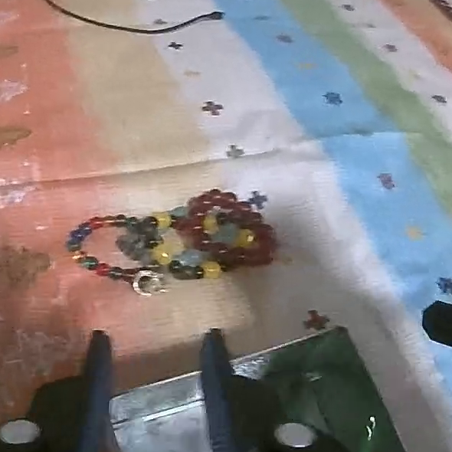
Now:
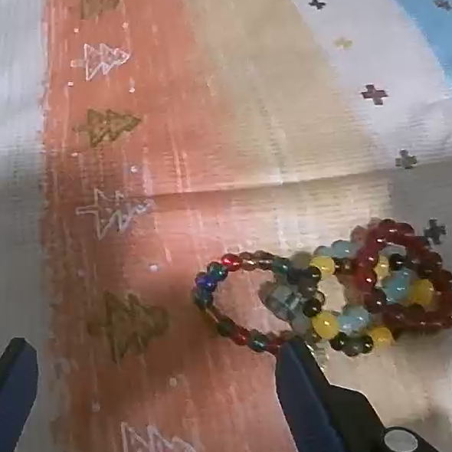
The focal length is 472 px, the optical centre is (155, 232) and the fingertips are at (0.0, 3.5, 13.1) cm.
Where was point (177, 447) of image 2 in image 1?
[58, 343]
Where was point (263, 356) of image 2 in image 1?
[118, 283]
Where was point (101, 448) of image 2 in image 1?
[2, 348]
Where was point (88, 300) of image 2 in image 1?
out of view
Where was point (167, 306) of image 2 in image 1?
[49, 252]
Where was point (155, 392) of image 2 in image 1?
[41, 308]
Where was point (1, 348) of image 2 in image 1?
out of view
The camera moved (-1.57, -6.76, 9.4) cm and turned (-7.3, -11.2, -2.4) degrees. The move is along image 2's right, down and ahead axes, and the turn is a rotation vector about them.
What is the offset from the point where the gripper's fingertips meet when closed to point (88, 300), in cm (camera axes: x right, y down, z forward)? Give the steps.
Match in image 1: out of view, so can't triangulate
Estimated depth ≈ 23.9 cm
Right of the camera = (x - centre x) * depth / focal length = (88 - 155) * 23.9 / 472 = -3.4 cm
Down from the camera = (y - centre y) * depth / focal length = (300 - 232) * 23.9 / 472 = 3.4 cm
From the fingertips = (right, down, depth) - fingertips = (-3.4, 3.4, 23.9) - (0.0, 3.5, 13.1) = (-3.4, -0.1, 10.8) cm
Would closing now pinch that exact spot? no
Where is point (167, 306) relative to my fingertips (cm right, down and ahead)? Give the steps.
Match in image 1: (49, 252)
Lens distortion: small
Without the rotation = (49, 252) rotated by (7.3, 11.2, 2.4) degrees = (143, 189)
Disparity in y = 189 - 306 = -117 px
Pixels from centre = 189 - 232 = -43 px
Depth = (focal length * move down - pixels from centre * move ahead) / disparity = (472 * (-6.76) - (-43) * 9.4) / (-117) = (-3190.72 - (-404.2)) / (-117) = -2786.52 / (-117) = 23.8 cm
Right of the camera = (x - centre x) * depth / focal length = (167 - 155) * 23.8 / 472 = 0.6 cm
Down from the camera = (y - centre y) * depth / focal length = (306 - 232) * 23.8 / 472 = 3.7 cm
From the fingertips = (right, down, depth) - fingertips = (0.6, 3.7, 23.8) - (0.0, 3.5, 13.1) = (0.6, 0.2, 10.7) cm
Would closing now pinch that exact spot? no
